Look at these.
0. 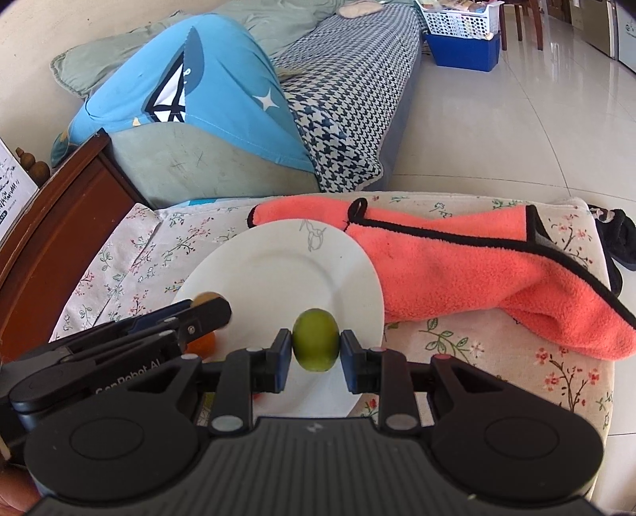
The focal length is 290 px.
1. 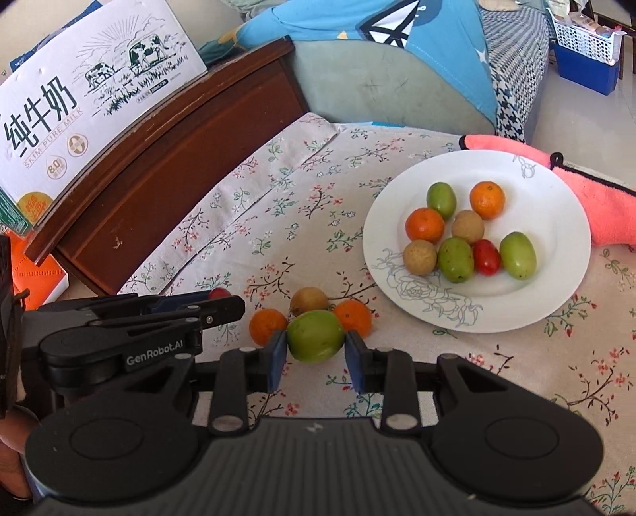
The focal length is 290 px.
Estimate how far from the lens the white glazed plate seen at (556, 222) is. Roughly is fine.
The depth is 19cm.

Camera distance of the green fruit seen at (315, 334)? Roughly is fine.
Estimated at 14cm.

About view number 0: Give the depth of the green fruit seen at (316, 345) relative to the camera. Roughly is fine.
Looks like 13cm.

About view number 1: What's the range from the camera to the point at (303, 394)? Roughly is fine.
21cm or so.

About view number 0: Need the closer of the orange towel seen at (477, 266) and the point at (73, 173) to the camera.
It looks like the orange towel seen at (477, 266) is nearer.

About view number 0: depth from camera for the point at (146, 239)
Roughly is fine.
The camera is 40cm from the point at (146, 239).

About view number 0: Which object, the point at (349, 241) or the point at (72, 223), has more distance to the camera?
The point at (72, 223), I'd say.

